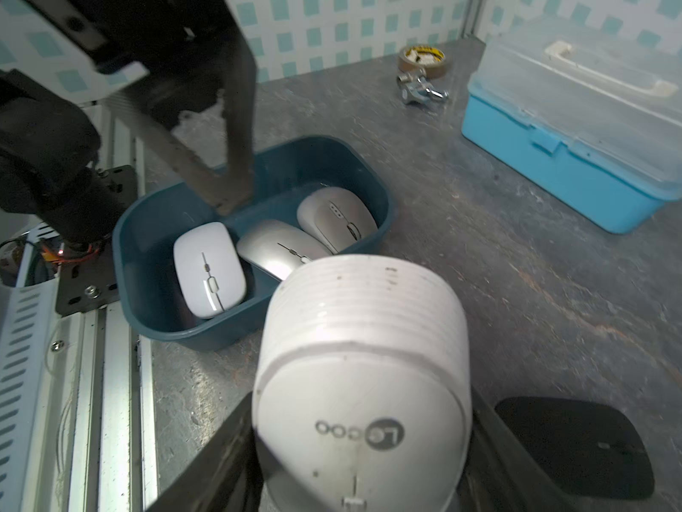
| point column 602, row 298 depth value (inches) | 11.1 |
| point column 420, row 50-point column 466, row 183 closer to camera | point column 466, row 183 |
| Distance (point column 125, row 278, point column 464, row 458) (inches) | 10.5 |
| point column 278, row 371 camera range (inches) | 2.6 |
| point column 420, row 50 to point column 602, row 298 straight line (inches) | 20.6 |
